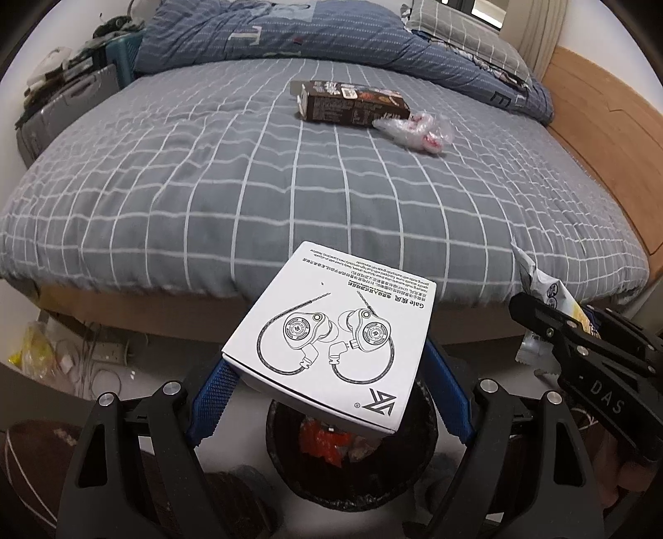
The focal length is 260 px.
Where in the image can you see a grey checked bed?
(249,187)

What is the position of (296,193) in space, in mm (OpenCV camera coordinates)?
(-29, -71, 219)

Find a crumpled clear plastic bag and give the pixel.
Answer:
(414, 129)

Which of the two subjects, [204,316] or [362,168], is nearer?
[362,168]

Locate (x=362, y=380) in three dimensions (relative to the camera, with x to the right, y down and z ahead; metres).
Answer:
(0.012, 0.037, 0.082)

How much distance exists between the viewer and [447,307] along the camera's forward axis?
24.9 centimetres

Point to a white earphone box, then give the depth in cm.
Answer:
(331, 335), 9.4 cm

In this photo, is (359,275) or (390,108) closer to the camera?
(359,275)

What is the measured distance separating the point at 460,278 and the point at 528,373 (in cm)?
82.6

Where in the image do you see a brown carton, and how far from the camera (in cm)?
(352,103), 29.8 cm

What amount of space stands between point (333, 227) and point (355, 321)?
0.421 ft

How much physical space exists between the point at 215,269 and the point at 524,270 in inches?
9.19

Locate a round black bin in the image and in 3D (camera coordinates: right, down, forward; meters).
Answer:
(418, 464), at (0.148, 0.316, 0.313)

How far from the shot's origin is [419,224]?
0.731 feet

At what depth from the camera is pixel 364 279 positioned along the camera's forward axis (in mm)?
113

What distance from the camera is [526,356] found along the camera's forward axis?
0.393ft

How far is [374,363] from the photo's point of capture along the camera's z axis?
8.6 cm

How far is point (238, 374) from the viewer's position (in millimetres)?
93

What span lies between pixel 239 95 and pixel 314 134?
22.6cm

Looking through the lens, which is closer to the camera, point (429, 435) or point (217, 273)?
point (217, 273)

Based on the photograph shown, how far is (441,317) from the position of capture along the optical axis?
0.320 m

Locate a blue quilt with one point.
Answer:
[290,33]

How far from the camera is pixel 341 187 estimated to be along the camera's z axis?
0.748 ft
